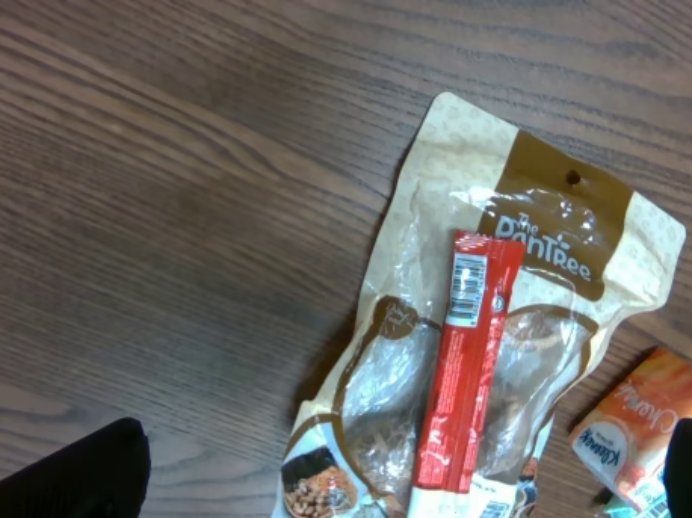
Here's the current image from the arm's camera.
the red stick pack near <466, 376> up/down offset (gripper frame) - 0.072 m down
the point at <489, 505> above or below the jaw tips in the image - below
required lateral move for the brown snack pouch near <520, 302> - right
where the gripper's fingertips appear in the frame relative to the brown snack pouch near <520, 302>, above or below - below
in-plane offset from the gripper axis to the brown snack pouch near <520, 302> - 0.058 m right; 0.043 m down
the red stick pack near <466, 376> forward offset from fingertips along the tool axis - 0.113 m
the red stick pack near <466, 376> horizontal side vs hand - right
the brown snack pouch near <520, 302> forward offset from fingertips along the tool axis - 0.133 m
